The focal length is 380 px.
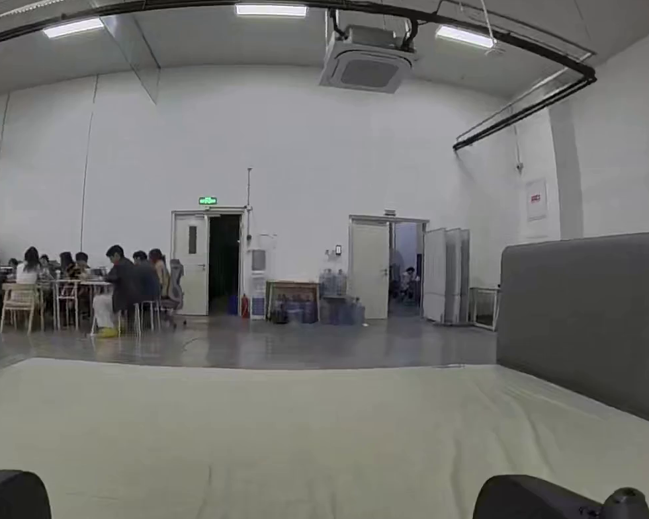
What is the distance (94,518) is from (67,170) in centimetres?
828.4

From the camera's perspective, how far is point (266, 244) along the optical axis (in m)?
7.309

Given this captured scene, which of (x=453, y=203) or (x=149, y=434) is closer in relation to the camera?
(x=149, y=434)

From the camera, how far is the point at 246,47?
266.33 inches

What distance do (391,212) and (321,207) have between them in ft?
4.866

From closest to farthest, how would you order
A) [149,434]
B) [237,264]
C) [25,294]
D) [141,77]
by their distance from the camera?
[149,434], [25,294], [141,77], [237,264]

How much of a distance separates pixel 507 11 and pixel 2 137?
34.076ft

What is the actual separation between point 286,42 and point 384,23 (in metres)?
2.019

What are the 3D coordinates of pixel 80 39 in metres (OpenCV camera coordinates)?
(-4.388, -4.365, 5.362)

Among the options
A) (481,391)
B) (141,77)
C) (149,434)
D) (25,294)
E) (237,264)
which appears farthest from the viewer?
(237,264)

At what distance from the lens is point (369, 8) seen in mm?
3565

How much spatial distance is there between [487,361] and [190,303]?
17.964 ft

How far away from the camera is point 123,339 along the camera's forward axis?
4.288 meters

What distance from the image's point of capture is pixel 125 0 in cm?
453.9

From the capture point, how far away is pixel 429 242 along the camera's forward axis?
7.574 m

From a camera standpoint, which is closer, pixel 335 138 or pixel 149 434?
pixel 149 434

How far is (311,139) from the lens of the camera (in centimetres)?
762.6

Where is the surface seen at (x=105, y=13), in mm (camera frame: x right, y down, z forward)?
(-2272, -2836, 3135)

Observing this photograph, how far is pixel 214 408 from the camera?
896 millimetres

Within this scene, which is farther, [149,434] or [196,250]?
[196,250]

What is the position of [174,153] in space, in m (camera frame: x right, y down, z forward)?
(-2.964, -2.215, 7.062)

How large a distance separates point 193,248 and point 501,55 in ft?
24.784

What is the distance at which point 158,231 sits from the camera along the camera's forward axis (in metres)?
6.930
